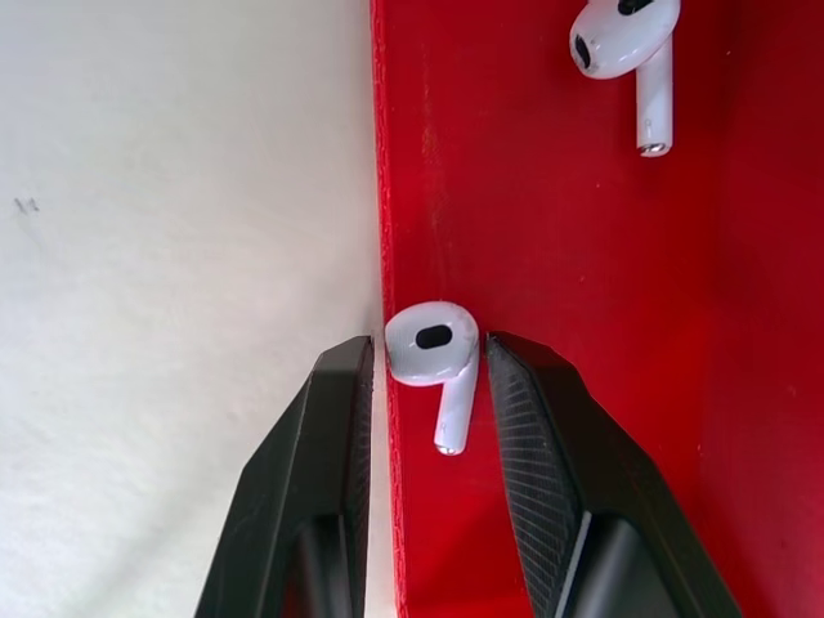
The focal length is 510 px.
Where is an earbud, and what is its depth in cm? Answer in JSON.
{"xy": [433, 335], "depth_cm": 9.2}
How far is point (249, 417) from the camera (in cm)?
10.5
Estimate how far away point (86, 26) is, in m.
0.091
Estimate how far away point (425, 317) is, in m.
0.095
